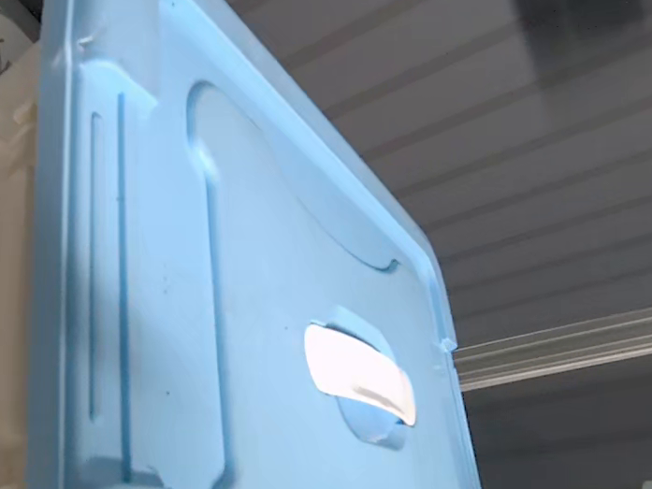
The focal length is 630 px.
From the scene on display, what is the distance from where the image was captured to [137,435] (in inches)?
5.44

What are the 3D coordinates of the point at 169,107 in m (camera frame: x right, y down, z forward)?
(-0.050, -0.039, 0.195)

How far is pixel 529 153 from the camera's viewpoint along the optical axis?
0.578m

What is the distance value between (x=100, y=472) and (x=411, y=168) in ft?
1.590

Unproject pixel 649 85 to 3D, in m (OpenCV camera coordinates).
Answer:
(0.228, -0.105, 0.532)

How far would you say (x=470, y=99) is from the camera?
1.740 feet

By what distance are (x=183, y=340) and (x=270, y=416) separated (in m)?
0.045

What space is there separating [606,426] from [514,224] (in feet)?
0.842

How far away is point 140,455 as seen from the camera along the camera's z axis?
13.7 centimetres

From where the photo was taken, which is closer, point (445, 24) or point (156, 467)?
point (156, 467)

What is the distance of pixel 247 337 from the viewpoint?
0.197 metres

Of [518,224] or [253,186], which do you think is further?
[518,224]

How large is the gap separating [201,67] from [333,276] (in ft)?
0.323

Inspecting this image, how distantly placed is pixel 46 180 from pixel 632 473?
71.8 cm

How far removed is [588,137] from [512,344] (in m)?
0.314

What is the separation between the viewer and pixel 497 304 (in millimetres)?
755

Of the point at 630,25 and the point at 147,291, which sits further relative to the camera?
the point at 630,25

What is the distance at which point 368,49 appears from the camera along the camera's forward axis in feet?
1.606

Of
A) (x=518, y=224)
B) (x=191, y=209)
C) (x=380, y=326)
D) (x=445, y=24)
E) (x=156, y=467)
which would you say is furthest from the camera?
(x=518, y=224)

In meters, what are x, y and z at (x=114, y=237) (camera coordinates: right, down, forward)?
(-0.053, -0.002, 0.152)

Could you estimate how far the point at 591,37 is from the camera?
498mm

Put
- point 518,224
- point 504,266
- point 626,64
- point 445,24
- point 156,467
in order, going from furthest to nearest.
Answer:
1. point 504,266
2. point 518,224
3. point 626,64
4. point 445,24
5. point 156,467

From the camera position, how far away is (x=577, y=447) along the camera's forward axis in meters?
0.744
